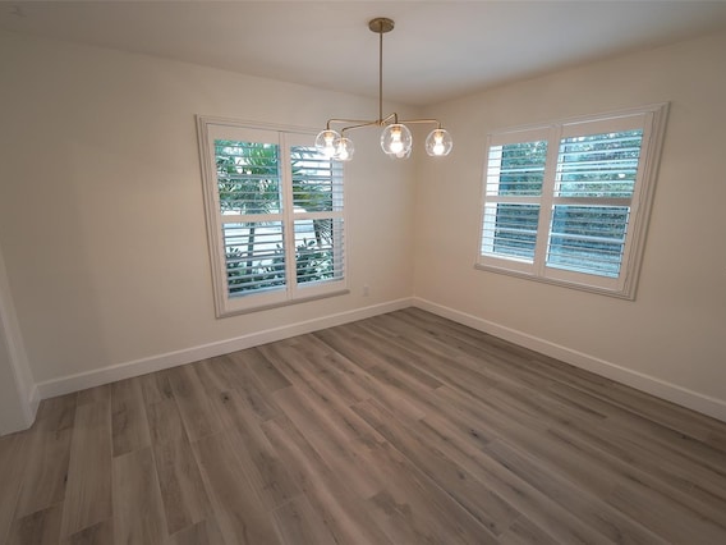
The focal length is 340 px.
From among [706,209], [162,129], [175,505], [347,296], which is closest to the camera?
[175,505]

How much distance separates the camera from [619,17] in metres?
2.04

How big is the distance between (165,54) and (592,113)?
3.45 meters

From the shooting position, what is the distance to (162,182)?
287 cm

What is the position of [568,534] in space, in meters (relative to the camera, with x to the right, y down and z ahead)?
(0.97, 1.24, 1.62)

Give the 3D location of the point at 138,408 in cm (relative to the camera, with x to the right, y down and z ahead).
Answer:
(-167, 102, 256)

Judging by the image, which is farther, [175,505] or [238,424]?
[238,424]

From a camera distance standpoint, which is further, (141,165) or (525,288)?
(525,288)

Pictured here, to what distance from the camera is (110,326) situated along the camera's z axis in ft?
9.35

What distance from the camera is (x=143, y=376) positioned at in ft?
9.84

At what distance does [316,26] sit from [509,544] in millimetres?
3061

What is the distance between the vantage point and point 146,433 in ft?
7.57

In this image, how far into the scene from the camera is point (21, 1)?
1.89m

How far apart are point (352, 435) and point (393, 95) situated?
341 centimetres

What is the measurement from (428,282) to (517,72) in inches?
98.6

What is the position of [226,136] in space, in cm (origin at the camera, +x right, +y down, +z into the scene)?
(-122, -122, 306)

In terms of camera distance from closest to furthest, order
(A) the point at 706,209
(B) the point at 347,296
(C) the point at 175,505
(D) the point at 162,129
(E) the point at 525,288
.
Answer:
(C) the point at 175,505, (A) the point at 706,209, (D) the point at 162,129, (E) the point at 525,288, (B) the point at 347,296

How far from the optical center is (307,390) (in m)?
2.81

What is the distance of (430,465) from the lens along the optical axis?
2.04 m

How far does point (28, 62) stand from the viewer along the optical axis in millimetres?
2320

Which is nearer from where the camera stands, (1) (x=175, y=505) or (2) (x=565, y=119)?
(1) (x=175, y=505)

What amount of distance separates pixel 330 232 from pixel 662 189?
2937mm

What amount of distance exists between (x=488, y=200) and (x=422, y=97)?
1.40 m
